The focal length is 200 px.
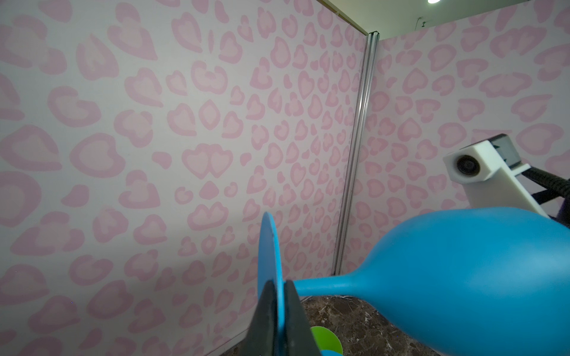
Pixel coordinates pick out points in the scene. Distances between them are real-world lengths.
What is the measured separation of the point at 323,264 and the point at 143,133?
0.804 metres

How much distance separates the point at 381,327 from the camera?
671 mm

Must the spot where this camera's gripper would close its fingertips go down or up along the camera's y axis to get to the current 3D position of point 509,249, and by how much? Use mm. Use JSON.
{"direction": "up", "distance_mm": 20}

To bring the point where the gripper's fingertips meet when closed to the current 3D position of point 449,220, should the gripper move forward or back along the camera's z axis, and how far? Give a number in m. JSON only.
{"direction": "forward", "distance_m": 0.021}

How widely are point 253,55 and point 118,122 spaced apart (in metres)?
0.330

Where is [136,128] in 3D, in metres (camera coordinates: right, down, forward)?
(-0.262, -0.087, 0.372)

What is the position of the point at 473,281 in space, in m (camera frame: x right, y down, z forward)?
(0.089, 0.044, 0.090)

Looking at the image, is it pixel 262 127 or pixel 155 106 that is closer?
pixel 155 106

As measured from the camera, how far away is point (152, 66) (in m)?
0.370

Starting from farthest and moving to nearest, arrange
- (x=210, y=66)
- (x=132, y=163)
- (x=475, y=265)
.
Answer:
1. (x=210, y=66)
2. (x=132, y=163)
3. (x=475, y=265)

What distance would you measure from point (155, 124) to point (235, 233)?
1.041ft

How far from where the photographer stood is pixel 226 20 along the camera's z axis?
1.441 ft

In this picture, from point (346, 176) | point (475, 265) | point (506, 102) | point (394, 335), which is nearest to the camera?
point (475, 265)

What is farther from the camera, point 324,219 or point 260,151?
point 324,219

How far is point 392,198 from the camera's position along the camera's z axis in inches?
29.73

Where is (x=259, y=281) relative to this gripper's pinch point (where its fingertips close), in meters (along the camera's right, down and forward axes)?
(-0.012, 0.015, 0.041)

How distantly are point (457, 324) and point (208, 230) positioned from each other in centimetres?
48.5

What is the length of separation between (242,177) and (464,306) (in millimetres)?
485

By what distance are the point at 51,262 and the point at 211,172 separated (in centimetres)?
30.0

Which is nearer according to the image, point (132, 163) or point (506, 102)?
point (132, 163)

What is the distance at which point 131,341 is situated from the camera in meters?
0.428

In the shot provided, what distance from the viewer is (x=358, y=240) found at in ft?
2.837

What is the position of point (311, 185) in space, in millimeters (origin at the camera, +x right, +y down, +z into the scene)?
(125, 27, 726)

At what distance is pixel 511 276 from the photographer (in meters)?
0.087

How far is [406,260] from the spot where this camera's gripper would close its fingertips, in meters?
0.073

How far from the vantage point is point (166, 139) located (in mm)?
407

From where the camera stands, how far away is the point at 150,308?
1.447 feet
